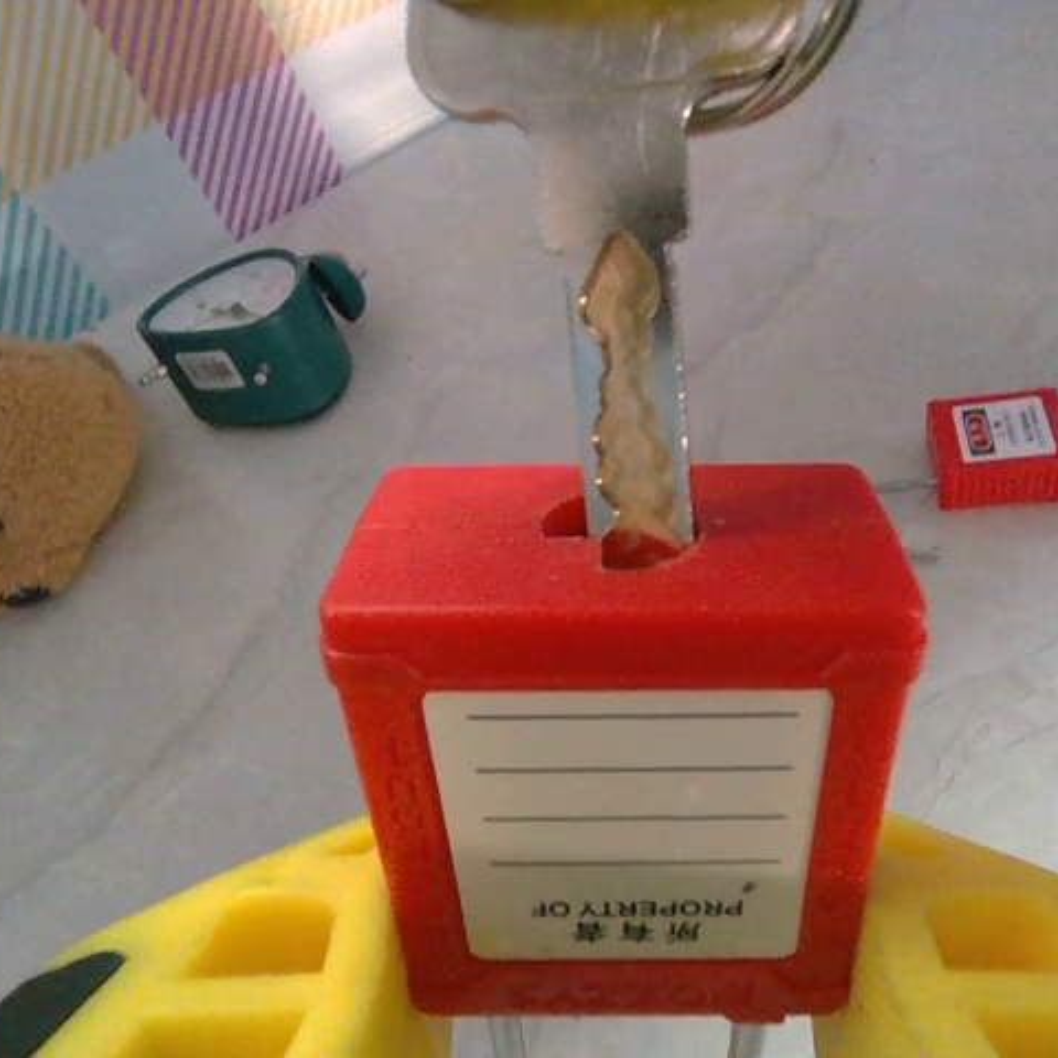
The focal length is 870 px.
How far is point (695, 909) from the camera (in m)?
0.065
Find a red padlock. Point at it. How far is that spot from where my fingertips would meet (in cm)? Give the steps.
Where the fingertips would meet: pixel (632, 859), depth ≈ 9.3 cm
Red padlock: pixel (622, 730), depth ≈ 5.5 cm
Ahead = object depth − fingertip depth = 5.5 − 9.3 = -3.8 cm
Right of the fingertips ≈ -0.1 cm
Down from the fingertips ≈ -2.2 cm
Total distance = √(ahead² + right² + down²) = √((-3.8)² + (-0.1)² + (-2.2)²) = 4.4 cm
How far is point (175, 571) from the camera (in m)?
0.380
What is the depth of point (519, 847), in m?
0.061
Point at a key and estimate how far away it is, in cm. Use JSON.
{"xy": [633, 419], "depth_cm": 5.8}
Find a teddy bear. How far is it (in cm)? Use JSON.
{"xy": [23, 466], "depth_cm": 34.8}
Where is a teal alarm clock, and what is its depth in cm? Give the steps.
Pixel: (252, 336)
Edges: (175, 385), (365, 291)
Apparent span = √((365 − 175)² + (385 − 291)²) = 212 px
Physical span ≈ 10.2 cm
Depth = focal length × physical span / apparent span = 870 × 10.2 / 212 = 41.9 cm
